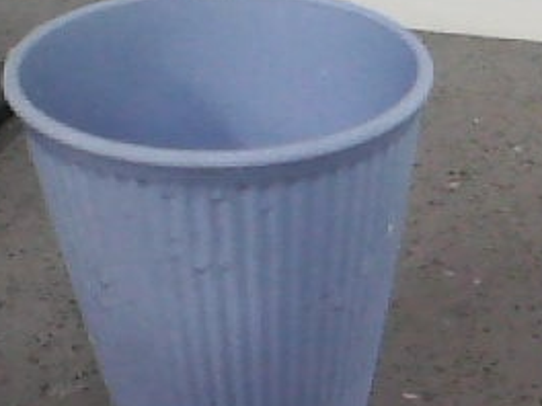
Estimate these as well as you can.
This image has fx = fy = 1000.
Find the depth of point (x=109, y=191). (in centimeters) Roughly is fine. 18
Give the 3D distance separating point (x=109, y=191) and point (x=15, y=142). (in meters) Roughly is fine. 0.23
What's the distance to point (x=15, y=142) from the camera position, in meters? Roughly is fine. 0.40
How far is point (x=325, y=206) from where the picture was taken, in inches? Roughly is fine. 7
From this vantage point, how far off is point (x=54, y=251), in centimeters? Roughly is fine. 34
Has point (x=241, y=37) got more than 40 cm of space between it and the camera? No
